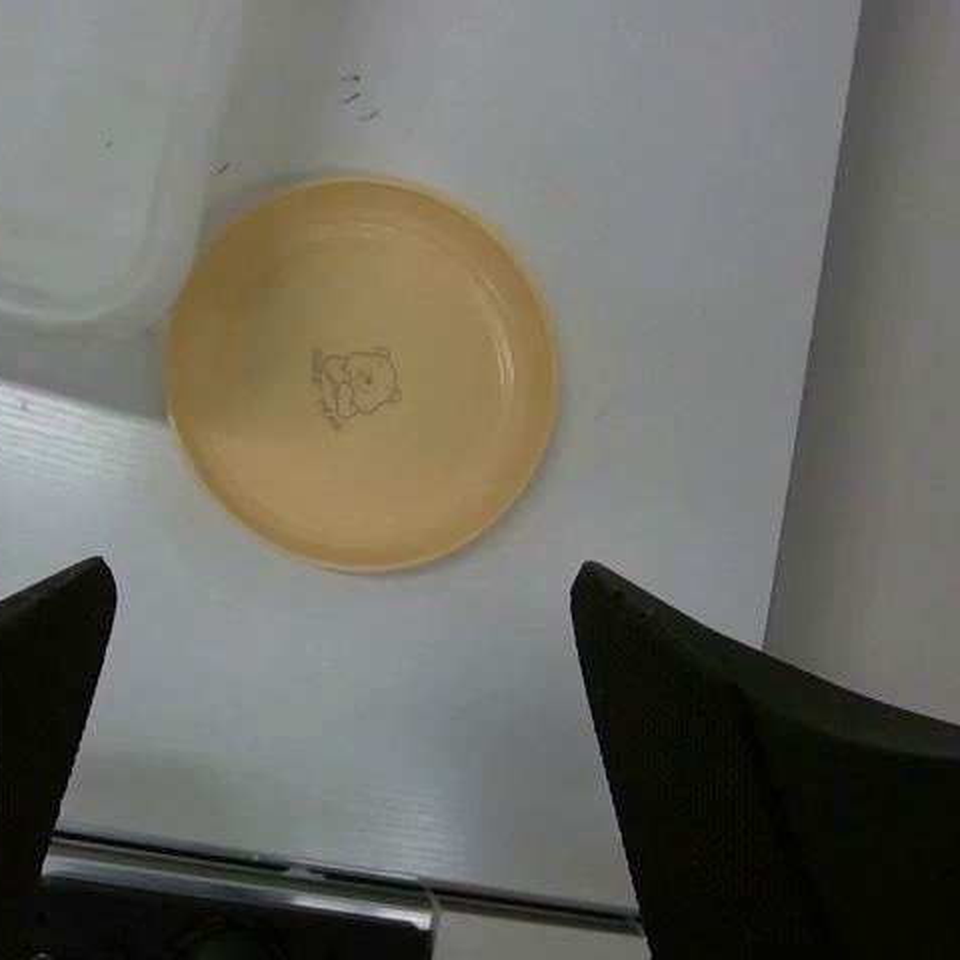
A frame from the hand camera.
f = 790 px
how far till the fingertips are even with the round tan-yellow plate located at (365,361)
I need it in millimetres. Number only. 232
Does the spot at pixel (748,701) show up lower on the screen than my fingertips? yes
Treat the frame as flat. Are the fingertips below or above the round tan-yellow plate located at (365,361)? below
